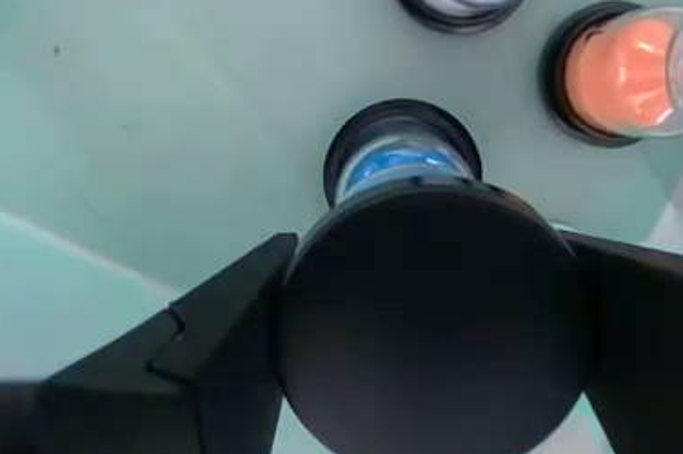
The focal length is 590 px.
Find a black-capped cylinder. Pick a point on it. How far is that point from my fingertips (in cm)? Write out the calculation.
Where the fingertips would meet: at (430, 260), depth ≈ 10.9 cm
Black-capped cylinder: at (427, 325), depth ≈ 8.5 cm
Ahead = object depth - fingertip depth = 8.5 - 10.9 = -2.4 cm
Right of the fingertips ≈ -0.3 cm
Down from the fingertips ≈ 0.5 cm
Distance = sqrt(ahead^2 + right^2 + down^2) = sqrt((-2.4)^2 + (-0.3)^2 + 0.5^2) = 2.5 cm
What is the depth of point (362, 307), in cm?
8.4
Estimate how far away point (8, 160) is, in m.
0.178
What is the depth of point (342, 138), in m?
0.183
